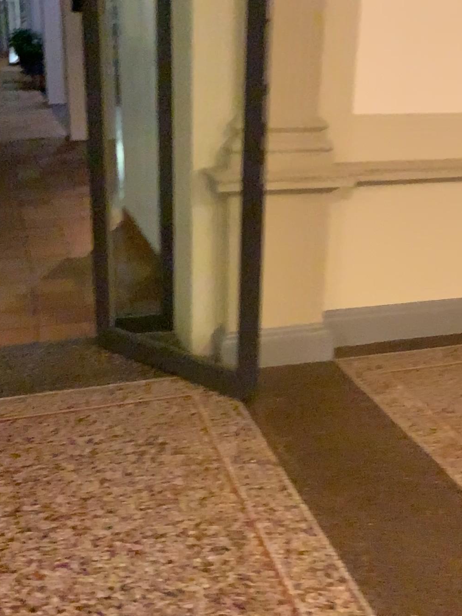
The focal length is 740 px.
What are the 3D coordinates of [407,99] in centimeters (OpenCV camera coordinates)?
(81, -95, 331)

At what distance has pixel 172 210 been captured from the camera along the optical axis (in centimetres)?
327

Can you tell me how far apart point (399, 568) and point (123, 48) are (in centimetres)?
382

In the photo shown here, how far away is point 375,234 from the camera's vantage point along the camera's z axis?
3.52 metres

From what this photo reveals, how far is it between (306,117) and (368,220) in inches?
24.3

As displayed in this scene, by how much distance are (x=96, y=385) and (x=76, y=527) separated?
92 cm

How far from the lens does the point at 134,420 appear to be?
285 cm

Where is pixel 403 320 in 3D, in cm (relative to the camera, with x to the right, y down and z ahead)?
(87, 6, 369)

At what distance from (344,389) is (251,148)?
113cm

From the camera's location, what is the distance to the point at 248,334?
293 cm

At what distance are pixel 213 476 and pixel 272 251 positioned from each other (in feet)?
3.62

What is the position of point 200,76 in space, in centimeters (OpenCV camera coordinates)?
(-13, -95, 297)

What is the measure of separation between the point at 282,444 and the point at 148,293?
168cm

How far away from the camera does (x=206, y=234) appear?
314 centimetres

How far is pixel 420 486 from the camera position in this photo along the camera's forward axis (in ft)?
8.15

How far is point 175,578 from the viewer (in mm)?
2054

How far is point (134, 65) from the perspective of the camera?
4.75 metres

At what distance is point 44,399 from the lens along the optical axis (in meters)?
2.98
